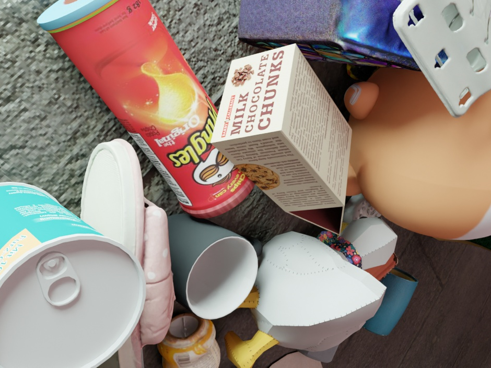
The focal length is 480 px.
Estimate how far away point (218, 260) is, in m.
0.46
